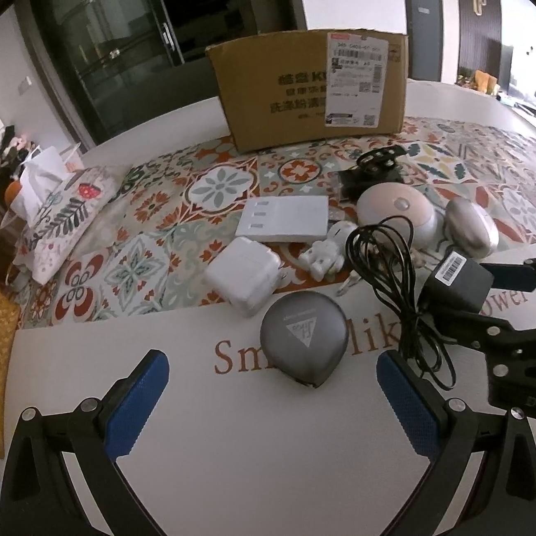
What's the grey case @ 303,335's width? (in centimeters) Use a full sentence. Answer: The width across the grey case @ 303,335 works out to 5.2 centimeters.
Report the depth value at the grey case @ 303,335. (in centimeters) Use a full sentence. Answer: Relative to the camera, the grey case @ 303,335 sits at a depth of 14.1 centimeters.
